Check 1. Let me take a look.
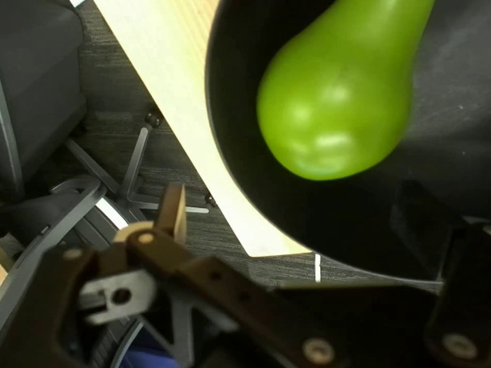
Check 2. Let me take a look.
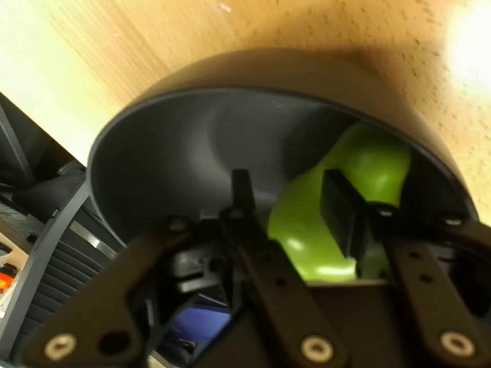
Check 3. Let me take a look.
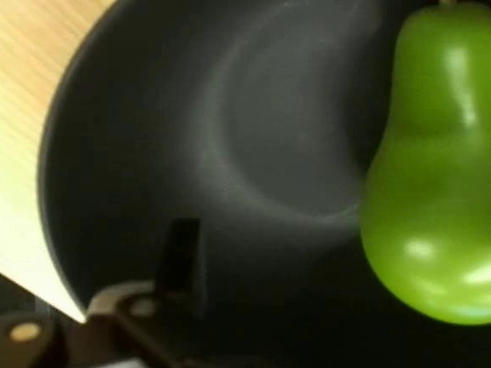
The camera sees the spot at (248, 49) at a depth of 196 mm.
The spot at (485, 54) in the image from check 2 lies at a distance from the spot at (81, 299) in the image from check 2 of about 165 mm.
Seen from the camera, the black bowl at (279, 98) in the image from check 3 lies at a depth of 208 mm.
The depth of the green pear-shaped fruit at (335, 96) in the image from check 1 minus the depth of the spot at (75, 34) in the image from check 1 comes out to -1017 mm.
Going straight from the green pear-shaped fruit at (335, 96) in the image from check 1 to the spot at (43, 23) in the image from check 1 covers 1123 mm.
